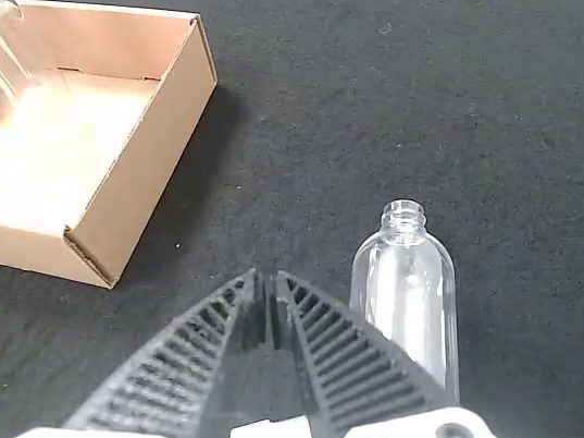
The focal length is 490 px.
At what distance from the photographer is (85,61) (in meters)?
0.324

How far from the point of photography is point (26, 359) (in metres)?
0.235

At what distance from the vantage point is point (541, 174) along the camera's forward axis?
25.0 cm

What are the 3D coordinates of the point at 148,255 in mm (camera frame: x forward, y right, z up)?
(258, -75, -19)

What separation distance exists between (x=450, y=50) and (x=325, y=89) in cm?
8.3

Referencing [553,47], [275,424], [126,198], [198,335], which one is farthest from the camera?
[553,47]

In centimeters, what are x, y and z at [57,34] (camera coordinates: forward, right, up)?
(31.1, -14.8, 11.6)

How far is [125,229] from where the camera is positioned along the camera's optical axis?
0.820ft

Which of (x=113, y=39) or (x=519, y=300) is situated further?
(x=113, y=39)

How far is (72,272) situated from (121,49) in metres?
0.146

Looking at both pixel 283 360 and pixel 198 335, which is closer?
pixel 198 335

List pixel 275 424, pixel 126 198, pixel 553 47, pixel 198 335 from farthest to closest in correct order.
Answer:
pixel 553 47, pixel 126 198, pixel 275 424, pixel 198 335

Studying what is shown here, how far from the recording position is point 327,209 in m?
0.258

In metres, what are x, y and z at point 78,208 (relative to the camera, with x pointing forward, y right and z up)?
(0.272, -0.117, 0.006)

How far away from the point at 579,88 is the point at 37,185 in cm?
31.3

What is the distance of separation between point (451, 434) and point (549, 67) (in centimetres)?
27.4

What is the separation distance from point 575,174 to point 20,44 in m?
0.312

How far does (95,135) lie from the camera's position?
0.301 meters

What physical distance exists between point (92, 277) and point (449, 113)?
0.210m

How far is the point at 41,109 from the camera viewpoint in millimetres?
315

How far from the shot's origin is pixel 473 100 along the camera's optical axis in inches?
11.13

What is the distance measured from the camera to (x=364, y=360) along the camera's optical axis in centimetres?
9.8

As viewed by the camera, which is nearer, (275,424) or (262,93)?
(275,424)
